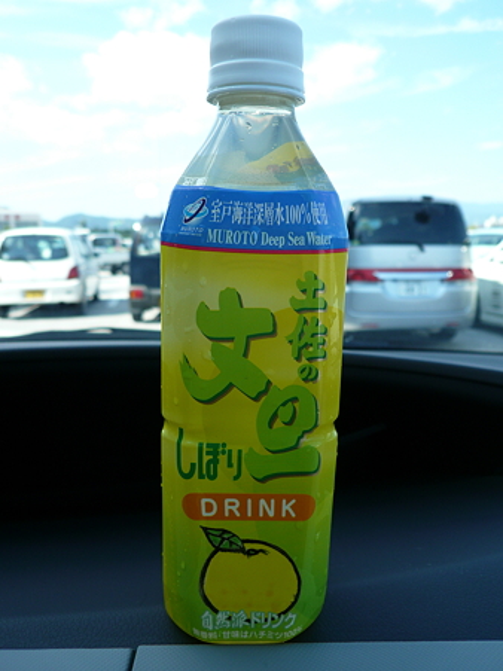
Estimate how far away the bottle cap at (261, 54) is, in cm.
17.8
